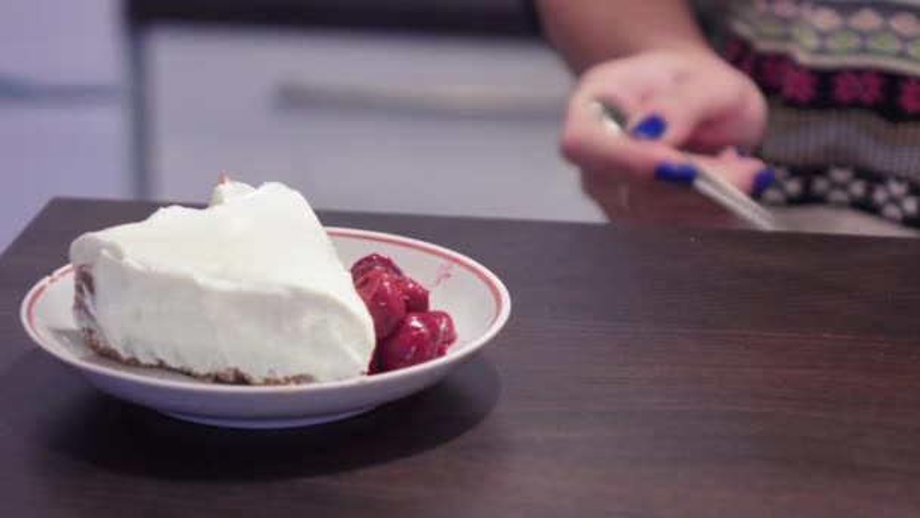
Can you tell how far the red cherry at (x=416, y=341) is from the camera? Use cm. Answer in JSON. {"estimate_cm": 67.4}
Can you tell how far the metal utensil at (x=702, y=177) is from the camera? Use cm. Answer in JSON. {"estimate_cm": 93.0}
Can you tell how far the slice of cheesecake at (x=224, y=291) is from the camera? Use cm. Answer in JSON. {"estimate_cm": 64.7}
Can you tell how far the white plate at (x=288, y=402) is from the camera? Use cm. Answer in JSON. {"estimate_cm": 63.0}
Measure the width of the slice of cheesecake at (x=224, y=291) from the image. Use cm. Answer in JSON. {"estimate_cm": 6.7}
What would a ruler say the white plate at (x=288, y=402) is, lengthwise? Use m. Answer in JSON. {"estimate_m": 0.156}
